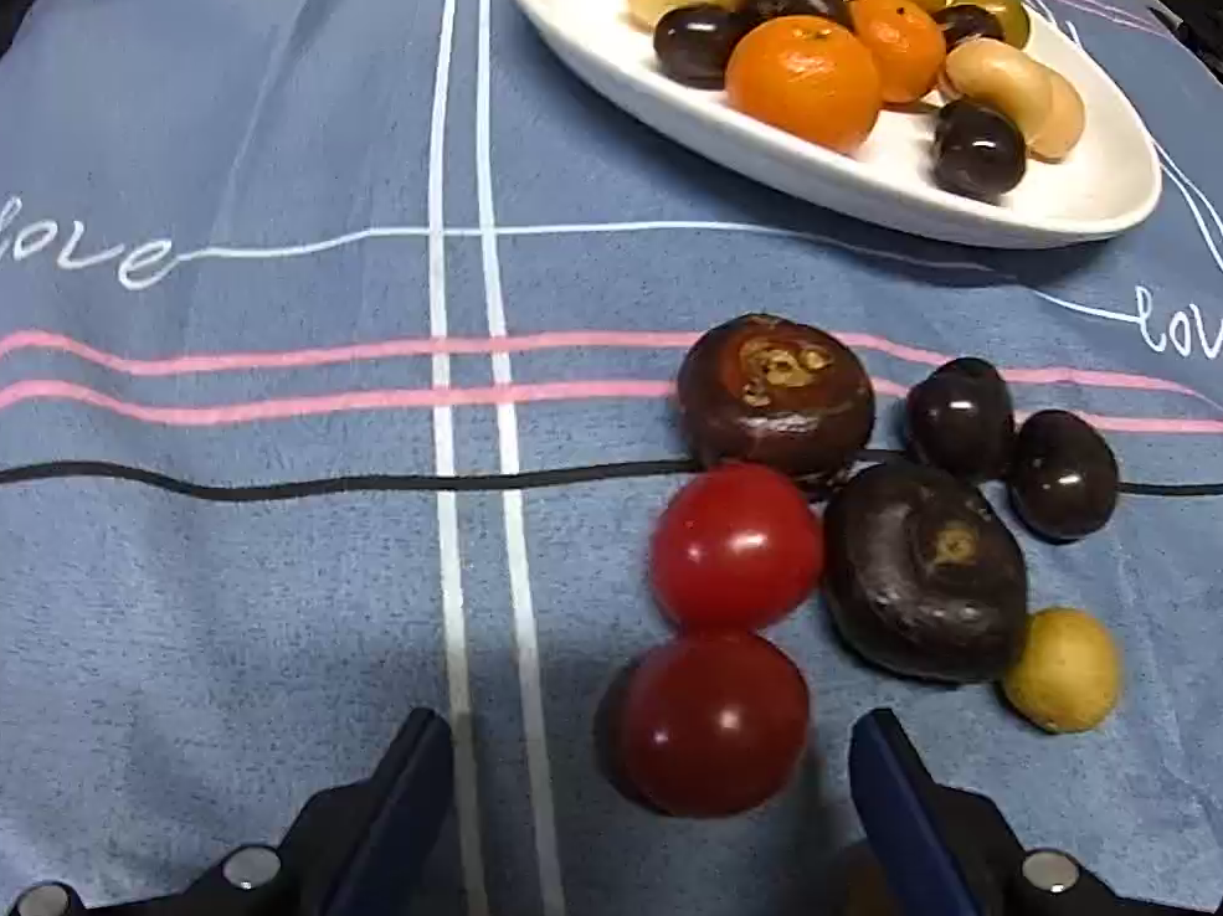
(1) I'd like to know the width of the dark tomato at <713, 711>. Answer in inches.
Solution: 1.2 inches
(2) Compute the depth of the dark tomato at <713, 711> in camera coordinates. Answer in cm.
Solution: 11.5 centimetres
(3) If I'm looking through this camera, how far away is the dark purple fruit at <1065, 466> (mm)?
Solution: 158 millimetres
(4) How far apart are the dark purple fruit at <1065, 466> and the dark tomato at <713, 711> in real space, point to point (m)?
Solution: 0.106 metres
